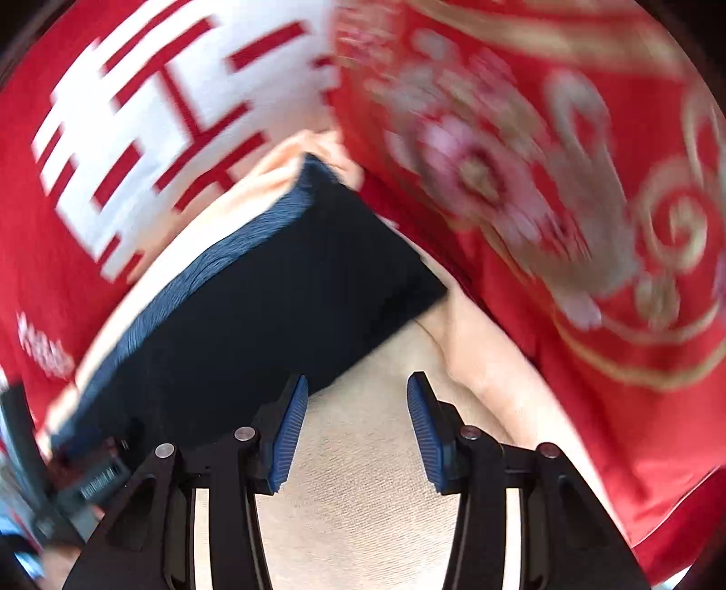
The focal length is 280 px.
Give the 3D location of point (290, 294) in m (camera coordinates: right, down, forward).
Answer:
(-0.040, -0.007, 0.165)

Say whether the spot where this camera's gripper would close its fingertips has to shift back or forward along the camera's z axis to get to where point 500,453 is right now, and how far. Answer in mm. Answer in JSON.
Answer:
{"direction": "back", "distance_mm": 65}

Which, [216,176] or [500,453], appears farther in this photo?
[216,176]

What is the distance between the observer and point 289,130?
0.231m

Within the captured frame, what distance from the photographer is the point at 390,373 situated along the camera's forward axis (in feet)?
0.449

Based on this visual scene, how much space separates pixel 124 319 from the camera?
25.0cm

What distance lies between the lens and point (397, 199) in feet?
0.599

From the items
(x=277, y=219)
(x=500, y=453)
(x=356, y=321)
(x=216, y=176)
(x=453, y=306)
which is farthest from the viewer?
(x=216, y=176)

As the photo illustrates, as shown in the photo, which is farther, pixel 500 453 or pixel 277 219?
pixel 277 219

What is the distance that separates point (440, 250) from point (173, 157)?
0.245 m

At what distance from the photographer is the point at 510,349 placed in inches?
4.21

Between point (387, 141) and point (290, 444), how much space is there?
0.148 m

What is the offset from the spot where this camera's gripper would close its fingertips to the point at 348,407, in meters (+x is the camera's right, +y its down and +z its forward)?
(-0.005, 0.016, 0.008)

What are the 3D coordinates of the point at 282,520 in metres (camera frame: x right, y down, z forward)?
(-0.042, 0.124, 0.122)

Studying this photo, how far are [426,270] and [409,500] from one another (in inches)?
4.62

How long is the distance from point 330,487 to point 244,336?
104 millimetres

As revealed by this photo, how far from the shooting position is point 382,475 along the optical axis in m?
0.118

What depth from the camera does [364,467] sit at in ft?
0.401

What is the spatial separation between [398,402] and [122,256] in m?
0.314

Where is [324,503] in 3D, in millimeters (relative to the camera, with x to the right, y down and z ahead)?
(-17, 105, 120)

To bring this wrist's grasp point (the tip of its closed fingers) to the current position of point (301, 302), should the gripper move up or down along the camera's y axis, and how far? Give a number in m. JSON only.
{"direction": "up", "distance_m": 0.039}

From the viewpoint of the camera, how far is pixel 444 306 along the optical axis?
0.130 meters

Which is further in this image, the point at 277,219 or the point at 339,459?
the point at 277,219

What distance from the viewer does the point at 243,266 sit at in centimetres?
18.4

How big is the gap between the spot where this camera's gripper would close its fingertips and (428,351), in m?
0.038

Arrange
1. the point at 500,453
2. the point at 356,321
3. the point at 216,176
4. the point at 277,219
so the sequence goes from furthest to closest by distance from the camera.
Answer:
the point at 216,176 > the point at 277,219 > the point at 356,321 > the point at 500,453
